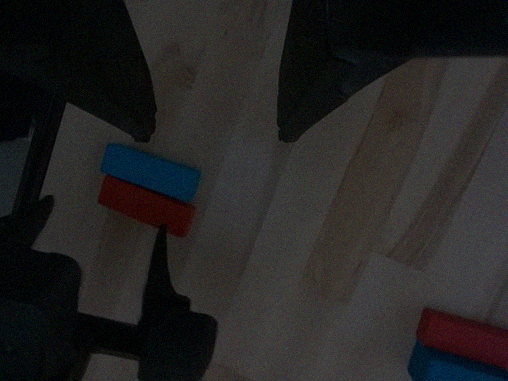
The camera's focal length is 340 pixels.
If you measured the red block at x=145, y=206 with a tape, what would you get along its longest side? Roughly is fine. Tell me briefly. 8 centimeters end to end.
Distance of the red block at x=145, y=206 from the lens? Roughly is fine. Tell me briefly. That's 27 centimeters.
